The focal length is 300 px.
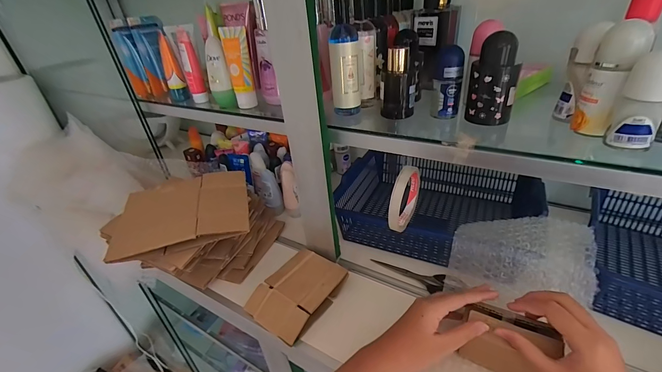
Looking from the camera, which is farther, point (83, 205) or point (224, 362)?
point (224, 362)

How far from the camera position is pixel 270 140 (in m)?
0.77

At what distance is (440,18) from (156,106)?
627 millimetres

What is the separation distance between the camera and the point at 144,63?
658mm

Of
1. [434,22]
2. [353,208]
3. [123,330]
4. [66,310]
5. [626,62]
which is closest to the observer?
[626,62]

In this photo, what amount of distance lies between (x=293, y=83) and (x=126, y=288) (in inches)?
46.67

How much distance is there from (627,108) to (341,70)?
310mm

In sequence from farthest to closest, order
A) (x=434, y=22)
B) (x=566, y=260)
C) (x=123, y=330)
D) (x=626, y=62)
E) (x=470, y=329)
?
1. (x=123, y=330)
2. (x=434, y=22)
3. (x=566, y=260)
4. (x=470, y=329)
5. (x=626, y=62)

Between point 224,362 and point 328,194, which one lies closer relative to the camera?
point 328,194

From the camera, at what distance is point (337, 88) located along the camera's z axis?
44.1cm

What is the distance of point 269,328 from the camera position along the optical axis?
1.427 feet

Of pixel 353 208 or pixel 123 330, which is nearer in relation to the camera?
pixel 353 208

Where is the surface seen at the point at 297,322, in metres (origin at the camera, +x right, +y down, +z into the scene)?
(-0.046, 0.190, 0.424)

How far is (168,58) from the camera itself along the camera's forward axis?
1.915 ft

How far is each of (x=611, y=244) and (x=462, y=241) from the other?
0.30 meters

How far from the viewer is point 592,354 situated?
0.911 feet

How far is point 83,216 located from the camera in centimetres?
80.5

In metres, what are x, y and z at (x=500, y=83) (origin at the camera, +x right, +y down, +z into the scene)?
(0.195, -0.118, 0.351)

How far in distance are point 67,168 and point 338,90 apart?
70.0cm

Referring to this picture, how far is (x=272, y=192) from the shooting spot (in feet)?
2.11

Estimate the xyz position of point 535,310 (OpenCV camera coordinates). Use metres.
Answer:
(0.220, 0.134, 0.328)

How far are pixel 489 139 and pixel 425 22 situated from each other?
234mm

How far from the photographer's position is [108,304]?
1.15 meters
